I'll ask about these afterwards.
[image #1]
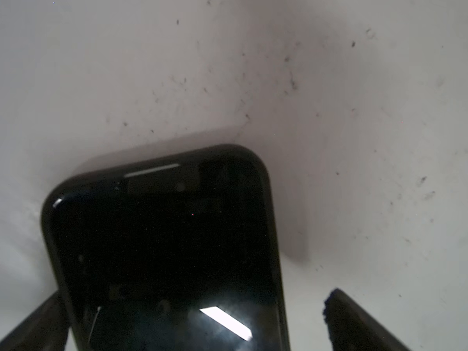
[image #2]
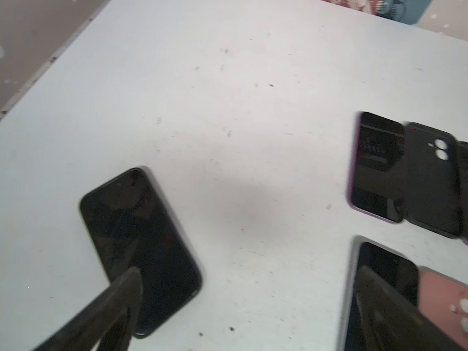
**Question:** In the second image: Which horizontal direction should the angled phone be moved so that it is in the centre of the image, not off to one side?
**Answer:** left

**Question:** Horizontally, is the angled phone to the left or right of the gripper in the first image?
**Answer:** left

